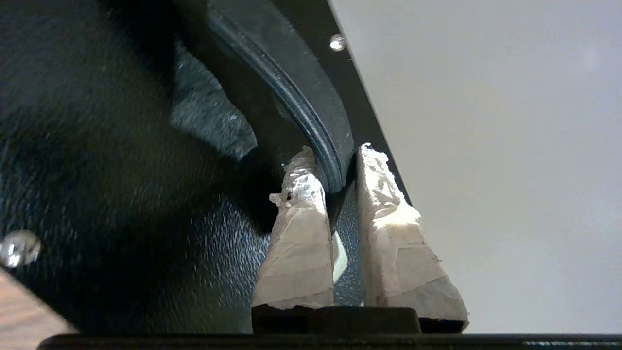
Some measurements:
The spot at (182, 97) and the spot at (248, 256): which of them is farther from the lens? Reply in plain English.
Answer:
That would be the spot at (248, 256).
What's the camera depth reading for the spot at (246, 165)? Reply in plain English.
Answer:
Somewhere near 0.143 m.
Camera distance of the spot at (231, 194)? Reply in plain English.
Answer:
The depth is 0.141 m.
